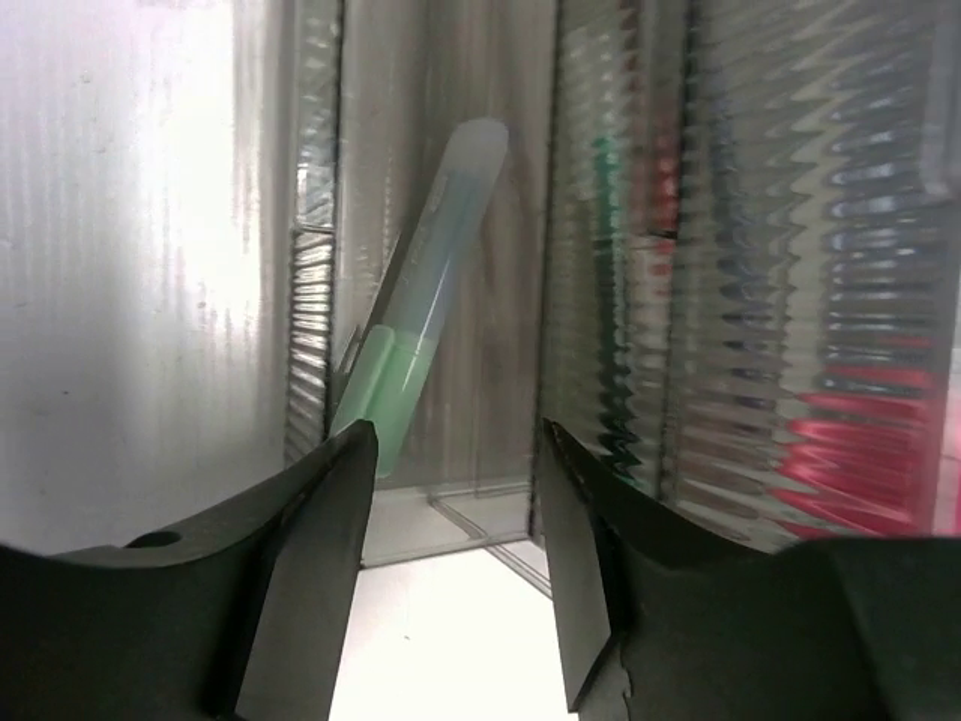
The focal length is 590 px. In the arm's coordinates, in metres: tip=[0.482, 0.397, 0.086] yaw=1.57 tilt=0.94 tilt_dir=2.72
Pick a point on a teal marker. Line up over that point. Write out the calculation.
Teal marker: at (388, 376)
Going straight down, the gripper lands at: (386, 411)
Gap right in the picture: about 0.001 m
Gap up in the picture: about 0.012 m
Picture right, in the arm's axes = (cos(yaw), sin(yaw)) = (cos(1.57), sin(1.57)) = (0.001, 1.000)
Picture up, in the arm's axes = (-sin(yaw), cos(yaw)) = (-1.000, 0.001)
Move = gap right * picture right + gap up * picture up = 0.001 * (0.001, 1.000) + 0.012 * (-1.000, 0.001) = (-0.012, 0.001) m
Target = tip + move = (0.482, 0.397) + (-0.012, 0.001) = (0.470, 0.398) m
Distance to move = sqrt((-0.012)^2 + 0.001^2) = 0.012 m
Lined up before moving (within 0.02 m)? 0.012 < 0.02, so yes
